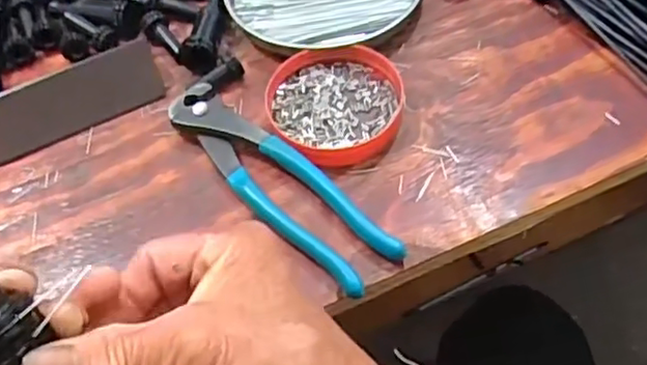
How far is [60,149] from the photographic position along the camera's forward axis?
412 mm

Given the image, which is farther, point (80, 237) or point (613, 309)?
point (613, 309)

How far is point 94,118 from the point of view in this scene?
424mm

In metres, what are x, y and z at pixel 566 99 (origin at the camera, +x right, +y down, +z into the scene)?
(0.144, -0.049, 0.395)

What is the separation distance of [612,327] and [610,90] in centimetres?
81.0

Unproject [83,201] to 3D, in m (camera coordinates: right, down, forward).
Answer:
(-0.139, 0.011, 0.387)

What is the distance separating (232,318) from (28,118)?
0.824ft

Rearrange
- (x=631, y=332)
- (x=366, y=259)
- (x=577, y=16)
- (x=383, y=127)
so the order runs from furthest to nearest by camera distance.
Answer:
(x=631, y=332) → (x=577, y=16) → (x=383, y=127) → (x=366, y=259)

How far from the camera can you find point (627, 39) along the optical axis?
0.412 meters

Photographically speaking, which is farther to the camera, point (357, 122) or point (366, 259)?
point (357, 122)

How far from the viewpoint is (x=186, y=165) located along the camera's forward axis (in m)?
0.393

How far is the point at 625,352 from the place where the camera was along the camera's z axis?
1.067 metres

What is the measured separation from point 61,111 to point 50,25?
0.074 m

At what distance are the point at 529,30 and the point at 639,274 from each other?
0.845 meters

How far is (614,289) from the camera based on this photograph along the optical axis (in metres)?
1.114

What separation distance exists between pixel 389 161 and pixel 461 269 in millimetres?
847

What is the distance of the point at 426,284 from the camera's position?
115.1cm

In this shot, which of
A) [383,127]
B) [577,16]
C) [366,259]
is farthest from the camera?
[577,16]

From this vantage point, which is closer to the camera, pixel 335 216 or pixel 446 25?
pixel 335 216

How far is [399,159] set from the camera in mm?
380

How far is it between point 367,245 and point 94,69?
208 mm

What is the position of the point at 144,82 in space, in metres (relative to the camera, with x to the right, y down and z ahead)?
(-0.114, -0.064, 0.425)

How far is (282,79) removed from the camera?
407mm
